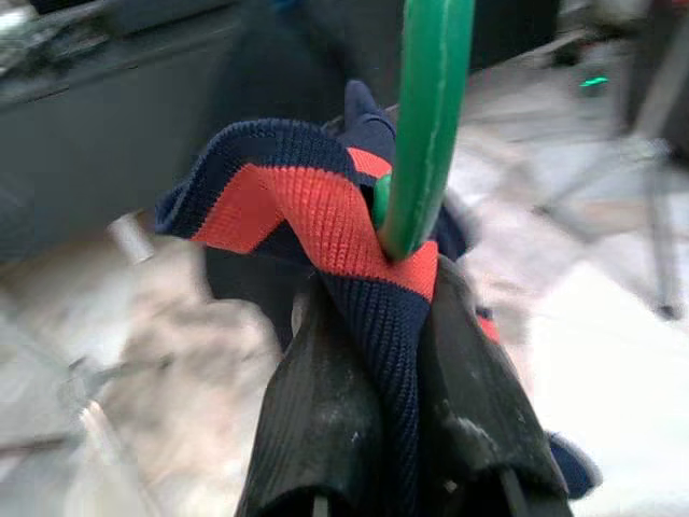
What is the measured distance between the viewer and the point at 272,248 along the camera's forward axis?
7.8 centimetres

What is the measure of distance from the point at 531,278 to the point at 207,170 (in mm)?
1086

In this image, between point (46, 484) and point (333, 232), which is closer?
point (333, 232)

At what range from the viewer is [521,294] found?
1026 mm

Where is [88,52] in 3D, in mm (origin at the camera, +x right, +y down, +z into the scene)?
(-604, -476, 998)

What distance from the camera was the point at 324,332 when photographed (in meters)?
0.06

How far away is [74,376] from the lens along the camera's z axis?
3.672 feet

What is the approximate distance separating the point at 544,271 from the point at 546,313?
0.393 feet

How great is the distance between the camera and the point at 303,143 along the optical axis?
6.2 cm

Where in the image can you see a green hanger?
(425, 120)

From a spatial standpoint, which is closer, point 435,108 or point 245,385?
point 435,108

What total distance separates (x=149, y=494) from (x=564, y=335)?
3.073 feet

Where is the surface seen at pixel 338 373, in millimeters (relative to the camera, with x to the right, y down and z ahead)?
(-1, 15, 56)

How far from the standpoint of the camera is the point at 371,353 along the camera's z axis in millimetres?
59

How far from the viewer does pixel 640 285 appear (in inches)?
38.64

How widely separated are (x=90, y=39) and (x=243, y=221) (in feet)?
3.93

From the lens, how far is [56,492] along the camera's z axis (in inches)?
36.27
